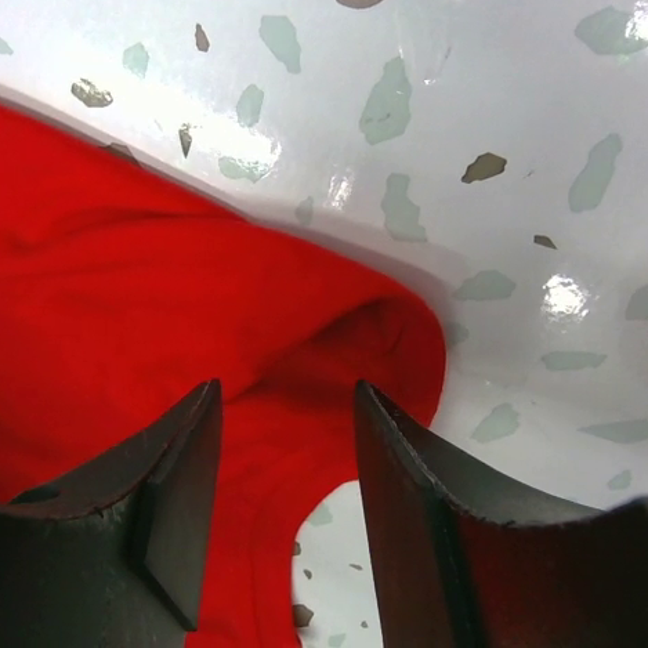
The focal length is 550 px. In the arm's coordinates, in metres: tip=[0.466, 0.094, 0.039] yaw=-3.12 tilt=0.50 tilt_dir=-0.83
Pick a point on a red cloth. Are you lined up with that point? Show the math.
Red cloth: at (39, 292)
Where the gripper would land: (304, 361)
Offset right in the image ≈ -0.103 m
Offset up in the image ≈ 0.004 m
Image right, in the arm's axes = (cos(yaw), sin(yaw)) = (cos(-3.12), sin(-3.12)) = (-1.000, -0.022)
Image up, in the arm's axes = (-sin(yaw), cos(yaw)) = (0.022, -1.000)
Move = offset right · image right + offset up · image up = -0.103 · (-1.000, -0.022) + 0.004 · (0.022, -1.000) = (0.103, -0.002) m
Target = tip + move = (0.466, 0.094) + (0.103, -0.002) = (0.569, 0.092) m
Distance to move = √(0.103² + (-0.002)²) = 0.103 m
Lined up (within 0.02 m)? 0.103 ≥ 0.02, so no
